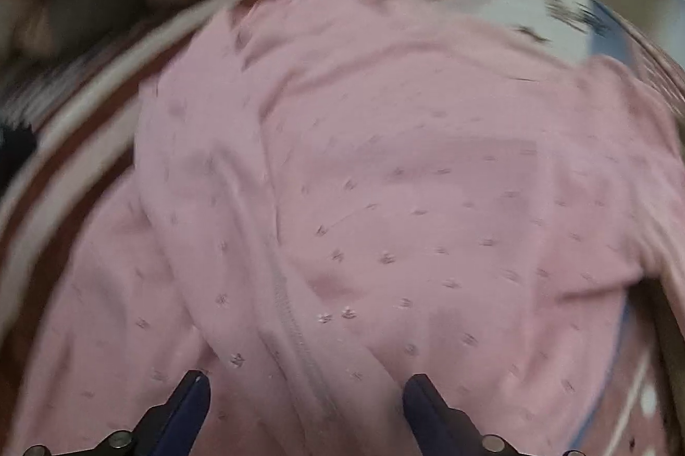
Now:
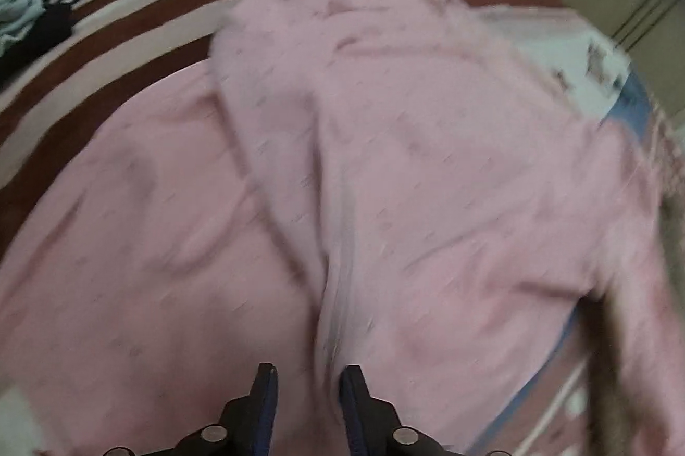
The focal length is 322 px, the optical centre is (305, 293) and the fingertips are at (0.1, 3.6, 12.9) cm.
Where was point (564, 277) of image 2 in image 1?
[608, 266]
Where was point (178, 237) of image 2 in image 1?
[161, 357]
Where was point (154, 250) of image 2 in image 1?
[141, 374]
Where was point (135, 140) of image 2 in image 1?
[103, 258]
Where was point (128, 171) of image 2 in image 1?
[104, 293]
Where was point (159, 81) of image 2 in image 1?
[112, 187]
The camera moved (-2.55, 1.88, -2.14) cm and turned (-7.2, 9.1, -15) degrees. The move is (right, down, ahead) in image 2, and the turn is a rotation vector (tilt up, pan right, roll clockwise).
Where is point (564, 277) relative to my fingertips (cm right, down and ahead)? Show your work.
Same point in image 1: (608, 266)
Lens distortion: too large to triangulate
Depth by eye ~ 15.1 cm
Right of the camera ~ 16.1 cm
Down from the camera ~ -1.0 cm
Offset = (right, down, depth) - fingertips = (16.1, -1.0, 15.1) - (0.1, 3.6, 12.9) = (16.0, -4.6, 2.2) cm
Would closing now pinch that exact spot? no
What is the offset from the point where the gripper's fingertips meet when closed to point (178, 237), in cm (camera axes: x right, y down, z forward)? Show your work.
Same point in image 1: (161, 357)
Lens distortion: significant, but it mostly cancels in the depth
With the camera's turn undone = (161, 357) rotated by (7.2, -9.1, 15) degrees = (89, 271)
Parallax in x = 89 - 178 = -89 px
Pixels from centre = 89 - 305 = -216 px
Depth = (focal length * move right - pixels from centre * move ahead) / parallax = (322 * (-2.55) - (-216) * (-2.14)) / (-89) = (-821.1 - 462.24) / (-89) = -1283.34 / (-89) = 14.4 cm
Right of the camera ~ -6.1 cm
Down from the camera ~ -2.7 cm
Offset = (right, down, depth) - fingertips = (-6.1, -2.7, 14.4) - (0.1, 3.6, 12.9) = (-6.2, -6.3, 1.5) cm
Would closing now pinch that exact spot? no
